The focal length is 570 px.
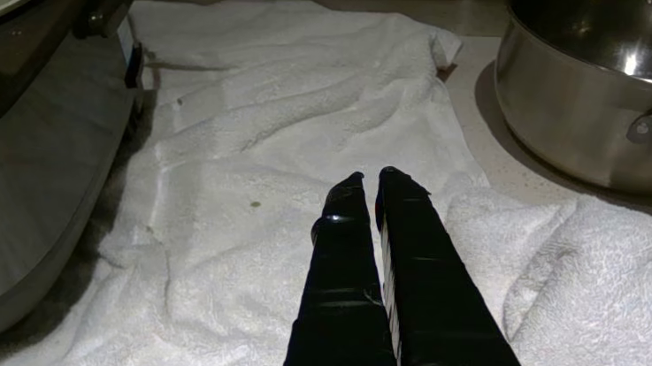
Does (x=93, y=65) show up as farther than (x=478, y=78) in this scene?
No

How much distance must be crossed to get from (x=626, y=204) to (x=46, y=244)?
40.5 cm

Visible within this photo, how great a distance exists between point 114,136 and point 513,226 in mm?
279

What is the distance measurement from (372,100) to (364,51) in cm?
8.0

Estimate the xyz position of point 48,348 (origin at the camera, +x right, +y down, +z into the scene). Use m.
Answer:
(-0.168, 0.101, 0.343)

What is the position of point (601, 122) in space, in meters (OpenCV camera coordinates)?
(0.196, -0.043, 0.403)

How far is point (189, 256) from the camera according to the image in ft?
1.282

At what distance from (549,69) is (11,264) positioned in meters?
0.368

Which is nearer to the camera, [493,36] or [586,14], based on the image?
[586,14]

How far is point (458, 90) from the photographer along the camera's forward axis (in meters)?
0.562

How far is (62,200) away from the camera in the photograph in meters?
0.329

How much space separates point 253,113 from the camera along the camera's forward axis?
506 millimetres

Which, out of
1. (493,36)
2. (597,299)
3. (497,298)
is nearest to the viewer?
(597,299)

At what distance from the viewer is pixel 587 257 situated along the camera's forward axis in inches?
11.14

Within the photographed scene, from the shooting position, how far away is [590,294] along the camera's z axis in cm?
27.6

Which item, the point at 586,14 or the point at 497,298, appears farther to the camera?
the point at 586,14

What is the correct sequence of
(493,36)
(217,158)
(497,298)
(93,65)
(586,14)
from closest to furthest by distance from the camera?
(497,298), (93,65), (217,158), (586,14), (493,36)

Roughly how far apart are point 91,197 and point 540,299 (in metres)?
0.276

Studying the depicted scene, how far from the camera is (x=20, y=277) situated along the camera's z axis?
0.301m

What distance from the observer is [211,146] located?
474 millimetres

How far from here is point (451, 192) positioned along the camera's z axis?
0.435 m

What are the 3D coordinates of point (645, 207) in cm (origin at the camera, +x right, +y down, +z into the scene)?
(24.7, 1.9, 43.3)

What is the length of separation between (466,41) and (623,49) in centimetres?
15.6
